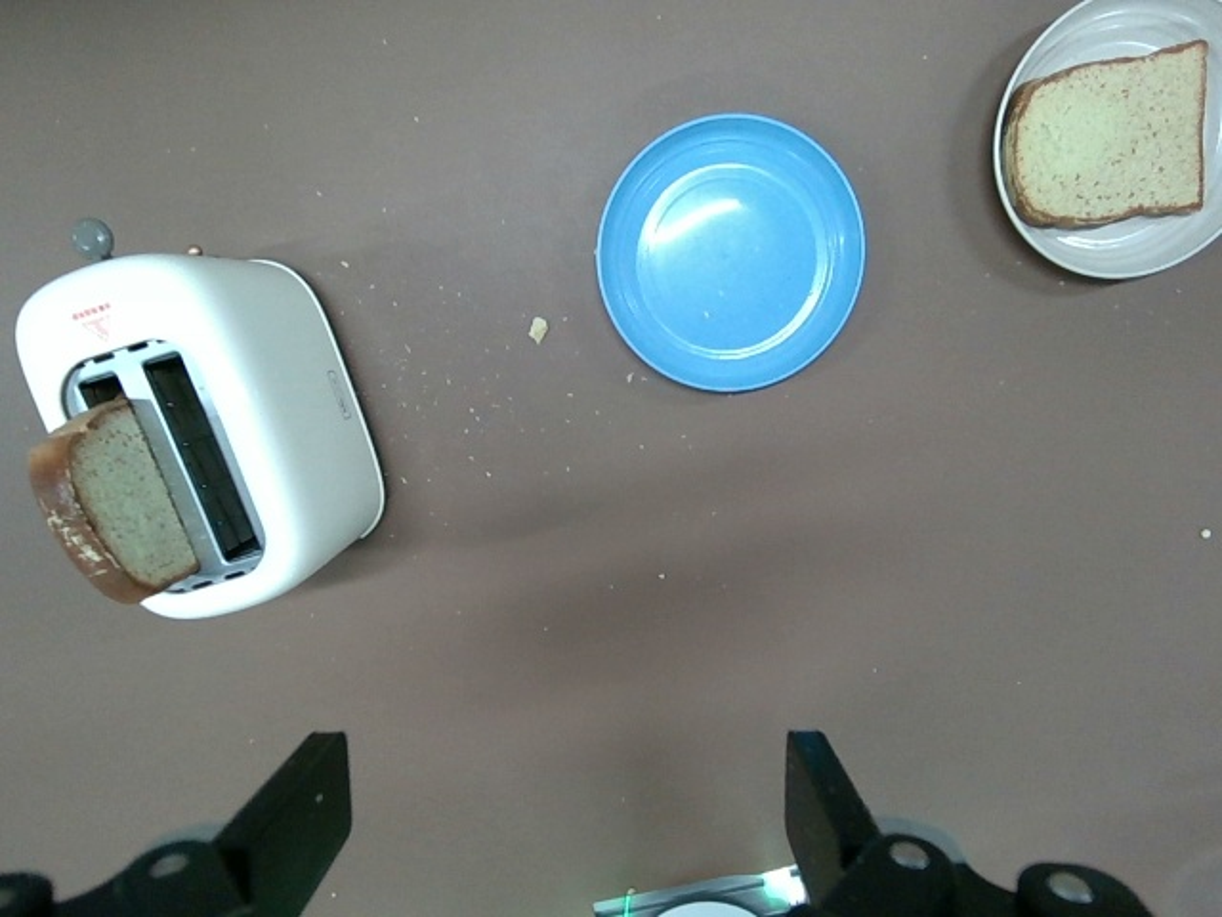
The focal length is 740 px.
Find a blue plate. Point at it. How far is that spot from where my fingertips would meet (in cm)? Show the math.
Where the fingertips would meet: pixel (571, 746), depth ≈ 16.4 cm
Blue plate: pixel (732, 234), depth ≈ 55.9 cm
Forward = object depth − fingertip depth = 55.9 − 16.4 = 39.5 cm
Right of the fingertips ≈ 9.7 cm
Down from the fingertips ≈ -23.8 cm
Straight-line distance = √(forward² + right² + down²) = √(39.5² + 9.7² + (-23.8)²) = 47.1 cm
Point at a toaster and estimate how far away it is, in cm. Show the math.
Position in the image: (218, 348)
Opposite edges: (138, 255), (274, 594)
Span in the image = √((274 − 138)² + (594 − 255)²) = 365 px
True span ≈ 21.4 cm
Distance = focal length × true span ÷ span in the image = 740 × 21.4 ÷ 365 = 43.4 cm
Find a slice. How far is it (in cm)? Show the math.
Position in the image: (1100, 148)
Opposite edges: (1099, 61), (1121, 218)
Span in the image = √((1121 − 1099)² + (218 − 61)²) = 159 px
True span ≈ 11.1 cm
Distance = focal length × true span ÷ span in the image = 740 × 11.1 ÷ 159 = 51.7 cm
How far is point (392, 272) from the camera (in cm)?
57.5
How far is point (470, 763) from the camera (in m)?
0.666
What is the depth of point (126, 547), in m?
0.398
